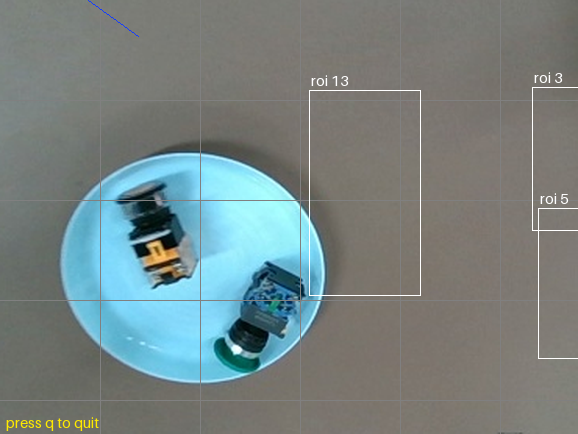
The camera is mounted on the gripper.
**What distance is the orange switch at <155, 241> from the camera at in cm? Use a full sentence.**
Seen from the camera, the orange switch at <155, 241> lies at a depth of 41.4 cm.

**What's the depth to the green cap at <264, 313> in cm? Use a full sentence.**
The green cap at <264, 313> has a depth from the camera of 43.9 cm.

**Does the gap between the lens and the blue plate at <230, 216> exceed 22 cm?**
Yep.

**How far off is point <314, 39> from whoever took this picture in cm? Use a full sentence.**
In camera coordinates, point <314, 39> has a depth of 40.4 cm.

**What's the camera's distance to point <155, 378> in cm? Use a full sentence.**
The image puts point <155, 378> at a depth of 50.0 cm.

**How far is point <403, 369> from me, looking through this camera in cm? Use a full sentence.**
Point <403, 369> has a depth from the camera of 49.9 cm.

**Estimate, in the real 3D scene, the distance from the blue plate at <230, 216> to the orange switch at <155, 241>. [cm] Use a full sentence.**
The distance of the blue plate at <230, 216> from the orange switch at <155, 241> is about 5.8 cm.

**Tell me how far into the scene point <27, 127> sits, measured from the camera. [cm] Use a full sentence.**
Along the camera's viewing axis, point <27, 127> is 42.6 cm out.

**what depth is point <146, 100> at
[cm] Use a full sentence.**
From the look of it, point <146, 100> is 41.9 cm from the camera.

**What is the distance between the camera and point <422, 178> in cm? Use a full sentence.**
The camera depth at point <422, 178> is 43.9 cm.

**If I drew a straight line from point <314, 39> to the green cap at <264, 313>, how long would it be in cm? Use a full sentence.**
The distance of point <314, 39> from the green cap at <264, 313> is about 19.3 cm.

